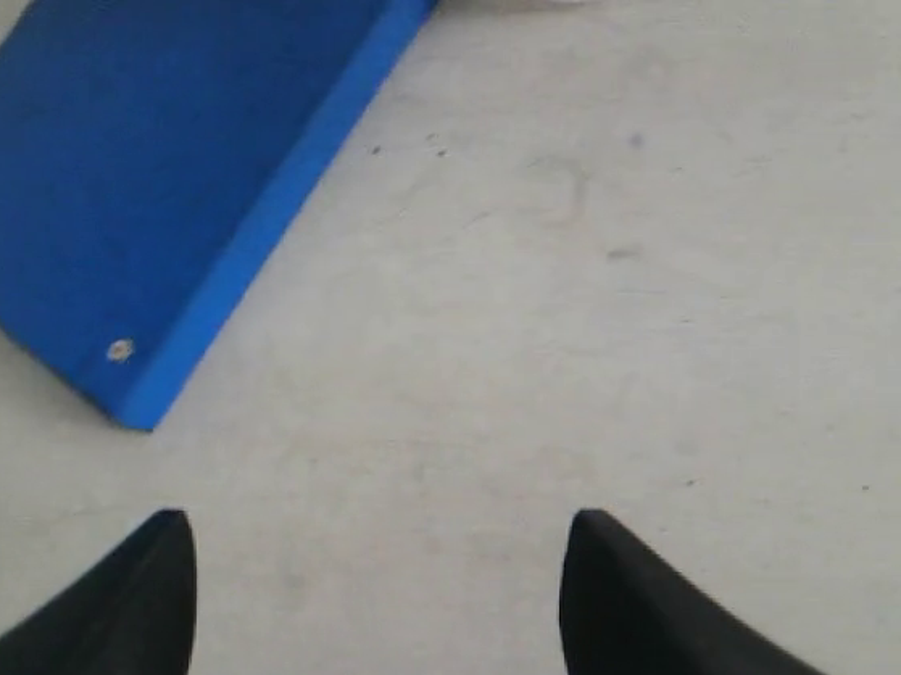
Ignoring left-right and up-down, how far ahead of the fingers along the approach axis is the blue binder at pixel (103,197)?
To be level with the blue binder at pixel (103,197), the gripper must still advance 17.0 cm.

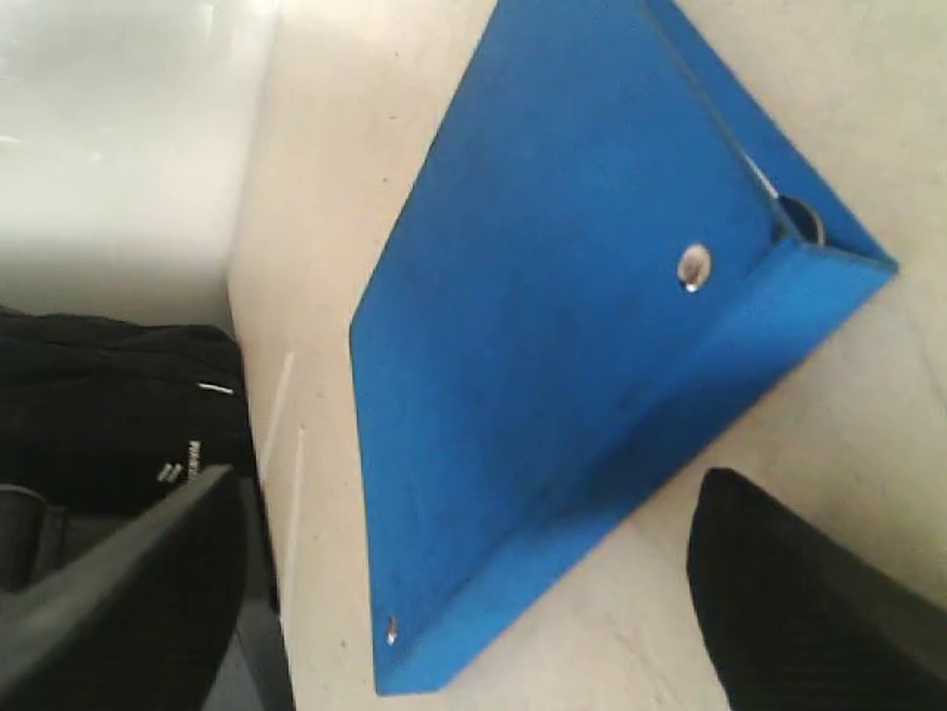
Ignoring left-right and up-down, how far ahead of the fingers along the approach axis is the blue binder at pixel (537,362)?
To be level with the blue binder at pixel (537,362), the gripper must still advance 4.3 cm.

